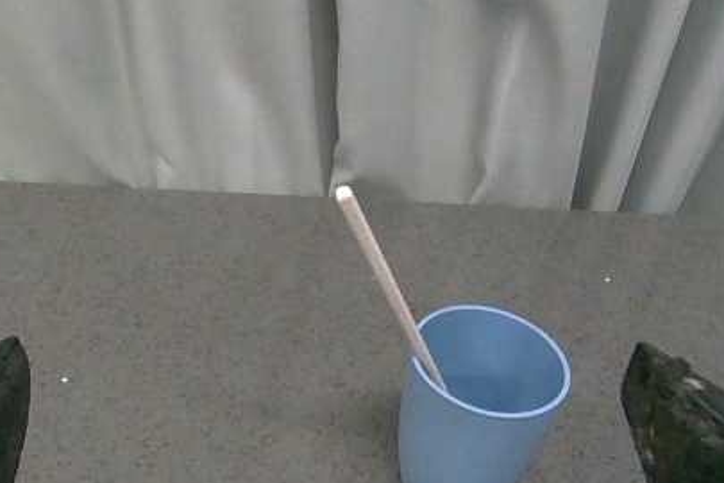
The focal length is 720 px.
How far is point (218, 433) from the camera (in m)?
0.439
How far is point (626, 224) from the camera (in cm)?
68.5
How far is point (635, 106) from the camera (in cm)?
62.7
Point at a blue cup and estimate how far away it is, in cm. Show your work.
Position in the image: (479, 414)
Edges: (400, 398), (546, 434)
Size in pixels = √((546 − 400)² + (434 − 398)²) = 150 px
Physical size ≈ 7.1 cm
Distance from the camera = focal length × physical size ÷ size in pixels = 720 × 7.1 ÷ 150 = 34.1 cm
